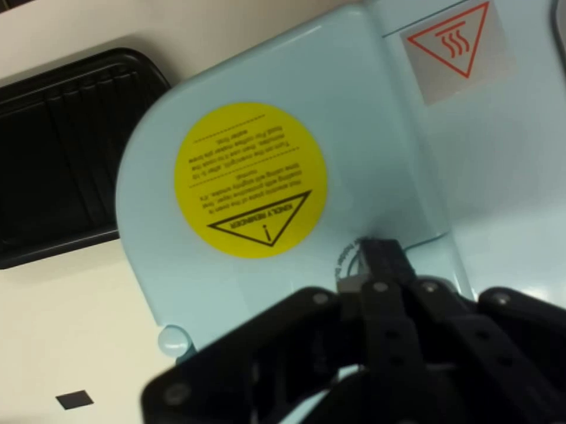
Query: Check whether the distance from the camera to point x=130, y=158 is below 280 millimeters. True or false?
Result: true
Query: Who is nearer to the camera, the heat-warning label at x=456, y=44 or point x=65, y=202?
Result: That would be the heat-warning label at x=456, y=44.
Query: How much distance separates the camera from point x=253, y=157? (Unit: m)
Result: 0.176 meters or so.
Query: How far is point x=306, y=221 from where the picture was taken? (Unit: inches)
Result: 7.0 inches, roughly.
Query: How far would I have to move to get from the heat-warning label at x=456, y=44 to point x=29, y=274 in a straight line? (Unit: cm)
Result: Just about 45.1 centimeters.
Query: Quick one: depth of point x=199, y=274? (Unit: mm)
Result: Looks like 192 millimeters.
